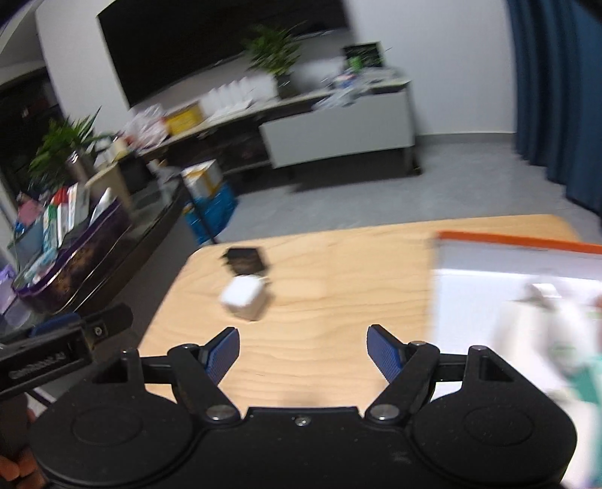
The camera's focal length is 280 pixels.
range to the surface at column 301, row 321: 28.5 centimeters
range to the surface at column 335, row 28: 101.2 centimeters
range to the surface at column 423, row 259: 29.8 centimeters
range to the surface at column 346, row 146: 108.5 centimeters
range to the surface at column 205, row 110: 140.5 centimeters
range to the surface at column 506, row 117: 118.6 centimeters
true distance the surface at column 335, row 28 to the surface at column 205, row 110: 87.5 centimeters
